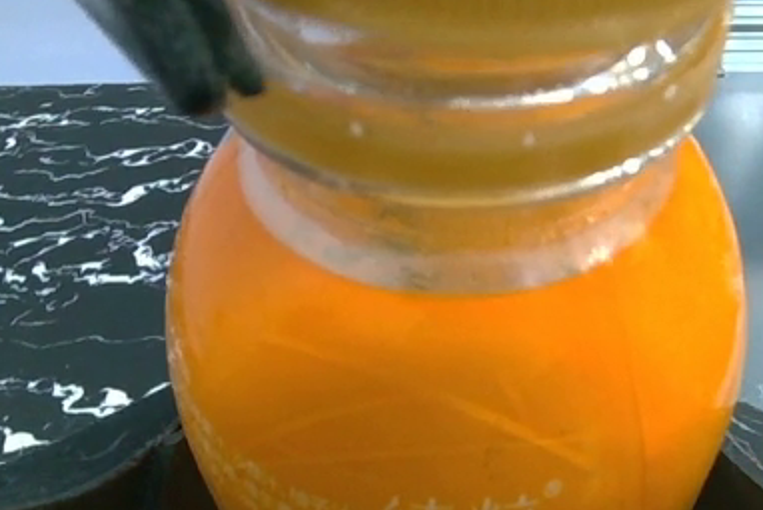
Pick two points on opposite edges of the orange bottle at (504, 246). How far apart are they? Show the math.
Physical size ≈ 5.6 cm
Edge pixels: (178, 246), (736, 246)
Apparent size = 736 − 178 = 558 px
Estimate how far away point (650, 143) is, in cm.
5.8
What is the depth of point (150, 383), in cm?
53.4
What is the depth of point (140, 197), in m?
0.671
